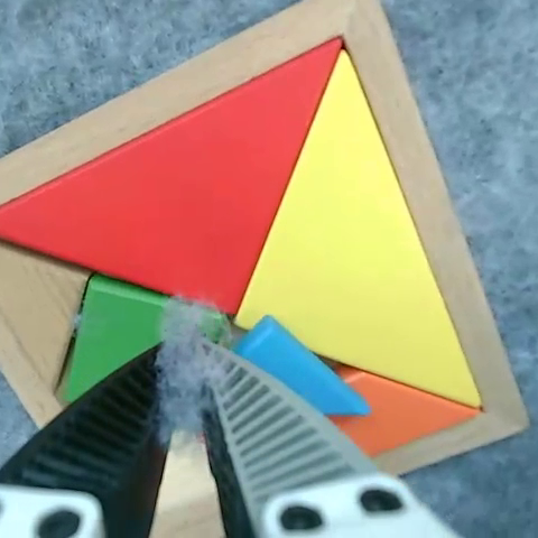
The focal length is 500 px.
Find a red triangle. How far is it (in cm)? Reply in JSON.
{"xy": [172, 202], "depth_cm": 11.8}
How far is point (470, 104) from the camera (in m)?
0.119
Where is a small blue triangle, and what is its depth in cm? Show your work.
Position in the image: (295, 365)
Edge pixels: (249, 332), (368, 415)
Span in the image = sqrt((368 - 249)^2 + (415 - 332)^2) = 145 px
True span ≈ 3.7 cm
Distance = focal length * true span / span in the image = 500 * 3.7 / 145 = 12.8 cm
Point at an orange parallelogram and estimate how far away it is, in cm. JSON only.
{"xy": [395, 409], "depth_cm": 13.1}
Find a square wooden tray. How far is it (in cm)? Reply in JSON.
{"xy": [15, 293], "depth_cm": 12.6}
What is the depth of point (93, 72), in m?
0.120
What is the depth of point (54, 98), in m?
0.121
